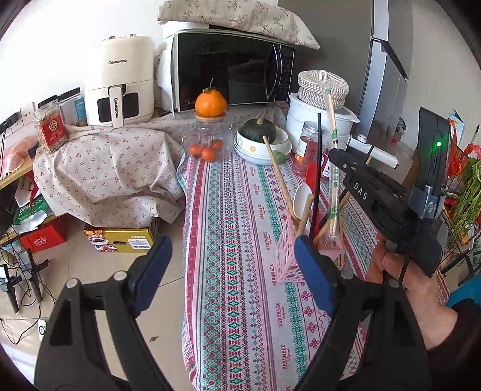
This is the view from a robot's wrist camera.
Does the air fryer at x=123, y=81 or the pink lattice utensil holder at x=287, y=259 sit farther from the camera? The air fryer.
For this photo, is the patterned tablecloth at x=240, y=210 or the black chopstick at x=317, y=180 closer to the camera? The black chopstick.
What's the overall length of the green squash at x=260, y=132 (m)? Approx. 0.102 metres.
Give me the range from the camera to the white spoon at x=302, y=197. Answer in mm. Approx. 239 millimetres.
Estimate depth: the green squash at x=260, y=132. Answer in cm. Approx. 47.5 centimetres.
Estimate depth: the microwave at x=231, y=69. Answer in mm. Approx. 490 millimetres.
